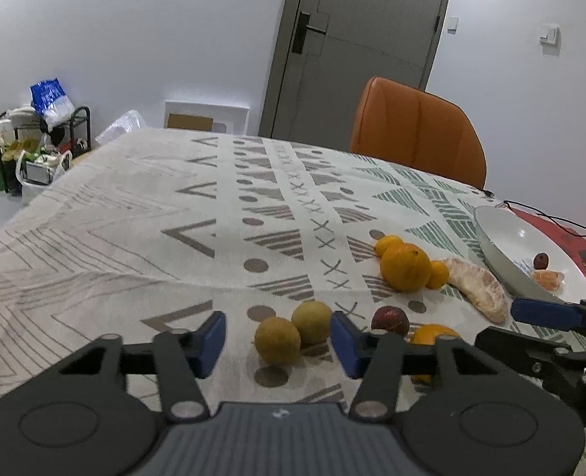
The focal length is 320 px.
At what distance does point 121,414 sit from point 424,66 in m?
1.968

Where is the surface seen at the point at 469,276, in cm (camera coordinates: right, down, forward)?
(16.9, 3.6, 26.5)

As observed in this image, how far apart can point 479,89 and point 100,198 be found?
154.2 centimetres

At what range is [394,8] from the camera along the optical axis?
131.5 centimetres

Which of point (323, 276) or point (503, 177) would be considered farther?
point (503, 177)

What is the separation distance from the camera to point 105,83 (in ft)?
4.426

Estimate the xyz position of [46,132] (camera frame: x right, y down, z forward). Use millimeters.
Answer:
(-1376, -602, 1279)

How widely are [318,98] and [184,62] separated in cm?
74.8

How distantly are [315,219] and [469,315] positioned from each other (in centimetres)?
16.9

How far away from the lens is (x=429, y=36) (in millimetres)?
1414

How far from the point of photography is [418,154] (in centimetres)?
83.1

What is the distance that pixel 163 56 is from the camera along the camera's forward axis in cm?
134.2

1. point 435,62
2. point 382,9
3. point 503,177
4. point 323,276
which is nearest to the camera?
point 323,276

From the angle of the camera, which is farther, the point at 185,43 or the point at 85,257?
the point at 185,43

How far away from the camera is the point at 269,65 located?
57.43 inches

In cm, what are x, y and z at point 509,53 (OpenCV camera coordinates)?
(93.8, -79.1, 92.8)

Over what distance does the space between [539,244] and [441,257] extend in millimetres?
223

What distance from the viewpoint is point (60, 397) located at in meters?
0.050

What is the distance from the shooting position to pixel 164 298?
0.185 metres

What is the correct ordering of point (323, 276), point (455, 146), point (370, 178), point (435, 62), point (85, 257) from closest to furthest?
1. point (85, 257)
2. point (323, 276)
3. point (370, 178)
4. point (455, 146)
5. point (435, 62)

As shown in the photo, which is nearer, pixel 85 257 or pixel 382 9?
pixel 85 257

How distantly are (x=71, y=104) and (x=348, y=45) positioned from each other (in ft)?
5.144

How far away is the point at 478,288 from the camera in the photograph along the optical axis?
0.253 meters
